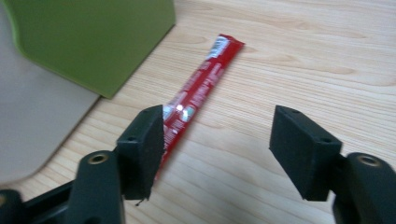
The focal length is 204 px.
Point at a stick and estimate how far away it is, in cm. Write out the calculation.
Position in the image: (201, 88)
Edge pixels: (175, 95), (198, 110)
Size in pixels = √((198 - 175)² + (110 - 95)²) = 27 px
True size ≈ 2.0 cm
Depth = focal length × true size / size in pixels = 204 × 2.0 / 27 = 15.1 cm
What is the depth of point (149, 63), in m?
0.186
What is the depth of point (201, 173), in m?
0.123
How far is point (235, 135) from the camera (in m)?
0.138
